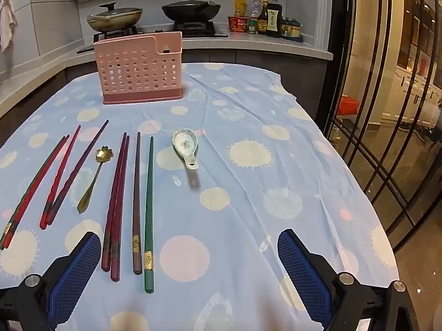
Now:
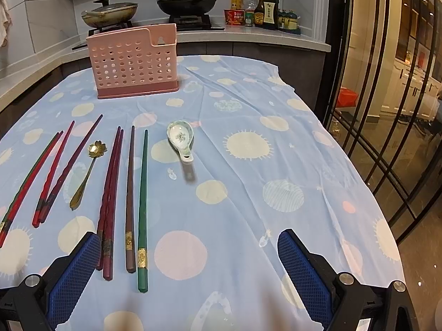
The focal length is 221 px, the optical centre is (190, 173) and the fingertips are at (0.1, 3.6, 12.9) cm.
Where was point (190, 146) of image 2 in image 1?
[194, 154]
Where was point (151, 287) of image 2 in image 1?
[156, 288]
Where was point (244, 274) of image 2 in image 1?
[245, 277]
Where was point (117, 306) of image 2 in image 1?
[122, 306]
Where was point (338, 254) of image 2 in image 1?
[334, 259]
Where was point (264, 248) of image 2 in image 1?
[264, 253]
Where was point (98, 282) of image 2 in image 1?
[105, 283]
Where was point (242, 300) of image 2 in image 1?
[242, 301]
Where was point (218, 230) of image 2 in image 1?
[221, 235]
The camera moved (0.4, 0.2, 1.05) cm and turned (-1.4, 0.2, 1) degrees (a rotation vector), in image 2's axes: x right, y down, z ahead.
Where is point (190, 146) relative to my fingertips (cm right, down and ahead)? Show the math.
Match in image 1: (194, 154)
Lens distortion: small
Without the rotation = (194, 154) rotated by (1.4, -0.2, -1) degrees = (193, 148)
Shift in x = 193 - 190 = 3 px, too small to triangulate
Depth by eye ≈ 29.8 cm
Right of the camera = (x - centre x) × depth / focal length = (190 - 190) × 29.8 / 221 = 0.0 cm
Down from the camera = (y - centre y) × depth / focal length = (146 - 173) × 29.8 / 221 = -3.6 cm
From the fingertips = (right, down, depth) - fingertips = (0.0, -3.6, 29.8) - (0.1, 3.6, 12.9) = (-0.1, -7.2, 16.9) cm
Between the fingers? no
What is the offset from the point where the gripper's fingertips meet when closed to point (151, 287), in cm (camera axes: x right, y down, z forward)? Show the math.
Match in image 1: (156, 288)
Lens distortion: too large to triangulate
Depth by eye ≈ 16.3 cm
Right of the camera ≈ -3.3 cm
Down from the camera ≈ 9.5 cm
From the fingertips = (right, down, depth) - fingertips = (-3.3, 9.5, 16.3) - (0.1, 3.6, 12.9) = (-3.4, 5.9, 3.4) cm
Between the fingers? no
